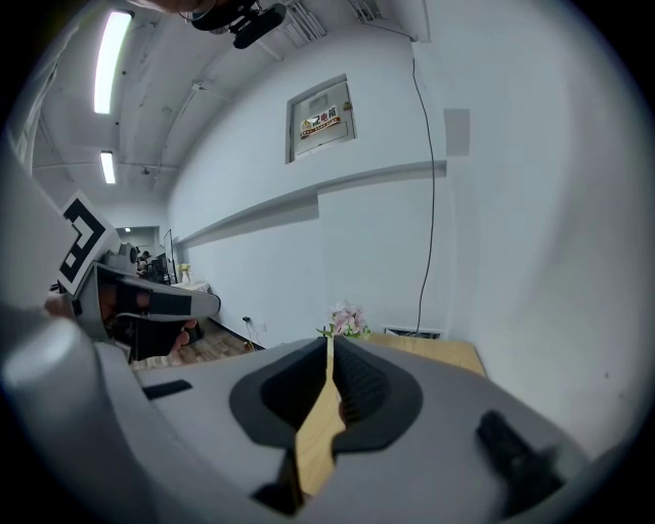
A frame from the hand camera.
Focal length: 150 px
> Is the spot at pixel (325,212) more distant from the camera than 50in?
No
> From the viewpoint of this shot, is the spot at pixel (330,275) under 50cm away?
No
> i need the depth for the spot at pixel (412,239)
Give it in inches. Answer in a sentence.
The range from the camera to the spot at pixel (412,239) is 26in.
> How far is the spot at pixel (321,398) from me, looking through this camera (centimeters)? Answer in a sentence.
Looking through the camera, the spot at pixel (321,398) is about 34cm away.
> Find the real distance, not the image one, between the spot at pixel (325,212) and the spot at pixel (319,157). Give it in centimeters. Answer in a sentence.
The spot at pixel (319,157) lies at a distance from the spot at pixel (325,212) of about 31cm.
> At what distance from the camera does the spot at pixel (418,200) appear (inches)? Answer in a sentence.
The distance from the camera to the spot at pixel (418,200) is 24in.
